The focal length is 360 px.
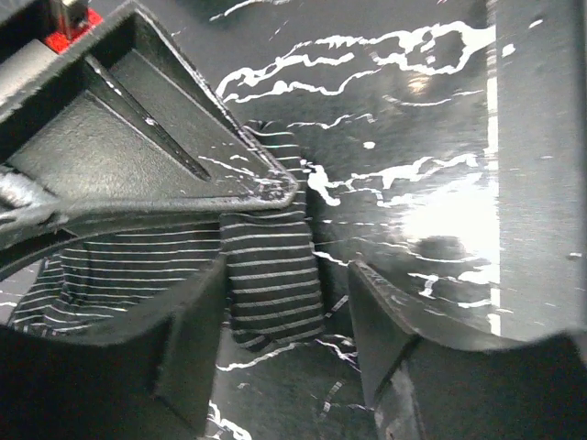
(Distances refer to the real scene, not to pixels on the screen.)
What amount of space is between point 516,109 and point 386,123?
0.180ft

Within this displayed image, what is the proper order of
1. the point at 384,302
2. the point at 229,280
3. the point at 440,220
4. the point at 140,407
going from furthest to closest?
the point at 440,220
the point at 229,280
the point at 384,302
the point at 140,407

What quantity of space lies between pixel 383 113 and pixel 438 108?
25 millimetres

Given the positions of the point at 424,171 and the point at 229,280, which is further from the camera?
the point at 424,171

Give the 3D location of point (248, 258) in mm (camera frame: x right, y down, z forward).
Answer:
(-17, 13, 133)

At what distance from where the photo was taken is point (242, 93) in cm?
20.0

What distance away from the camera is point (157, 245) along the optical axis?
0.206 m

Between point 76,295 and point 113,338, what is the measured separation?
18.2 centimetres

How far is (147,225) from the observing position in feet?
0.401

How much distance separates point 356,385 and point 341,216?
3.12 inches

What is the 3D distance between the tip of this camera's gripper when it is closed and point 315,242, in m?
0.033

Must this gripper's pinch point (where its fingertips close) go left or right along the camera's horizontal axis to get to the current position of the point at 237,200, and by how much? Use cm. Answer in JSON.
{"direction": "left", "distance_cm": 1.8}

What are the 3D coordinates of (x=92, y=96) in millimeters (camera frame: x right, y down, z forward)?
(-61, -38, 107)

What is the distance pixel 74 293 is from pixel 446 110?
0.231m

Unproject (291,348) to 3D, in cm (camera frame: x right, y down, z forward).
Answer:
(-0.2, 6.3, 17.8)

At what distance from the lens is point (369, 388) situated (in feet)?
0.378

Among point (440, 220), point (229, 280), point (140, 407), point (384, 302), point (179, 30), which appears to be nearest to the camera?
point (140, 407)

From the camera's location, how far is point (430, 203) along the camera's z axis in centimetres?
16.0

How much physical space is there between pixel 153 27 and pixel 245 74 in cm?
9.8

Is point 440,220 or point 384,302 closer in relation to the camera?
point 384,302

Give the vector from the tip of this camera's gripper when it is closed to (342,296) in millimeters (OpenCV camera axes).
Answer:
(25, 16, 22)

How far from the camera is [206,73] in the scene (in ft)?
0.689

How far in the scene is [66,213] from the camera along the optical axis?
9.5 centimetres

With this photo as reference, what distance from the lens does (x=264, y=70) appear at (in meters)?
0.196

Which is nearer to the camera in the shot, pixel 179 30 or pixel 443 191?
pixel 443 191

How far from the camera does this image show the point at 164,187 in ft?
0.369

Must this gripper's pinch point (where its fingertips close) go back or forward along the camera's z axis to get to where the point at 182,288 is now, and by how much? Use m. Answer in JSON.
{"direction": "back", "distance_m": 0.042}
